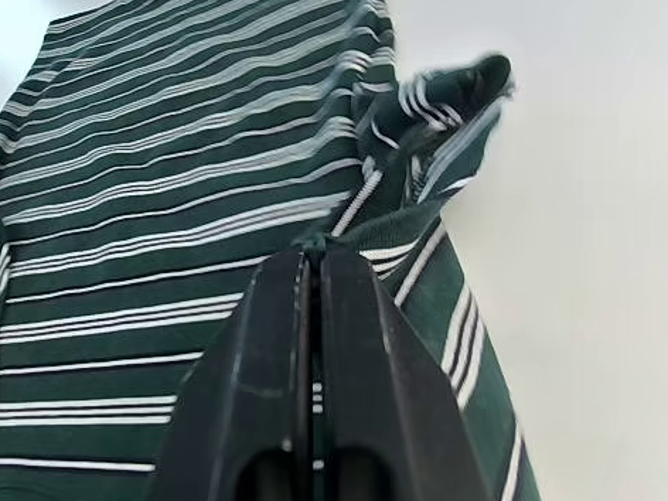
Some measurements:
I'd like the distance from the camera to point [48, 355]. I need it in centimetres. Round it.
Looks like 19 cm.
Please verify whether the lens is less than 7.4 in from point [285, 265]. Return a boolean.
true
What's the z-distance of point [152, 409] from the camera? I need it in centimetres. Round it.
Approximately 16 cm.
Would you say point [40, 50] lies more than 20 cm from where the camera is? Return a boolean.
true
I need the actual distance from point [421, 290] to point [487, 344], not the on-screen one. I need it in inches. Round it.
It comes to 1 in.
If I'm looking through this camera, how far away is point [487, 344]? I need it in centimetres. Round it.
It's about 13 cm away.
